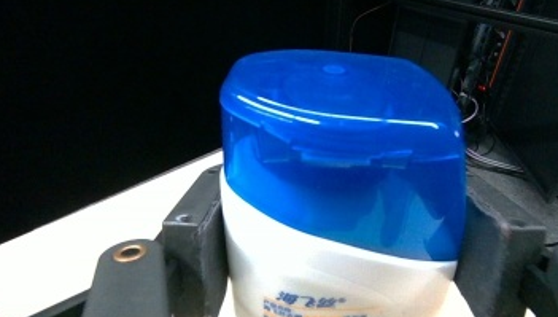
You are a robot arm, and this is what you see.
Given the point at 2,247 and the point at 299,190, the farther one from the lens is the point at 2,247.
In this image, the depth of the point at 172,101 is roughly 91.8 centimetres.
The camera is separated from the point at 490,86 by 158.1 centimetres.
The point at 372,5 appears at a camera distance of 121.9 centimetres.
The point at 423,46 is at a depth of 119.0 centimetres.
